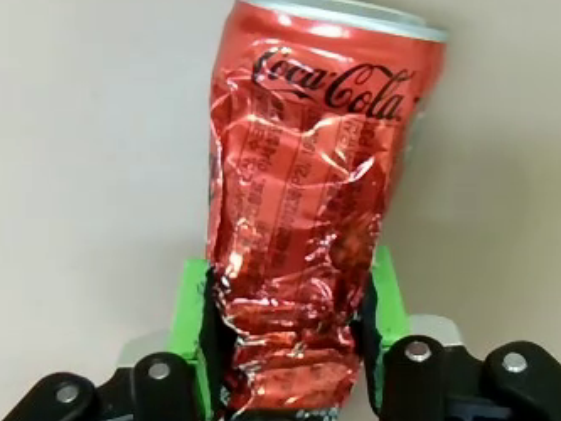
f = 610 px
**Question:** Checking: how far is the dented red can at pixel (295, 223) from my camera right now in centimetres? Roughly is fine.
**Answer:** 14 centimeters

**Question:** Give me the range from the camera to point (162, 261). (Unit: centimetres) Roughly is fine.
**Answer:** 19 centimeters

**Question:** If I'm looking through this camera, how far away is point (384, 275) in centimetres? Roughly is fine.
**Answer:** 14 centimeters

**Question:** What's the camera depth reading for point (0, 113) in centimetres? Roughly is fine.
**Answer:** 18 centimeters

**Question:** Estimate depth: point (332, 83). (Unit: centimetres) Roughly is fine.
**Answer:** 13 centimeters

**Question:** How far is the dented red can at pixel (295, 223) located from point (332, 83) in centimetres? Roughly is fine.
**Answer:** 3 centimeters

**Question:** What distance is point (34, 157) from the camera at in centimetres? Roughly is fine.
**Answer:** 18 centimeters

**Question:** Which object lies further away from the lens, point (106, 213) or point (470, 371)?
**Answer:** point (106, 213)

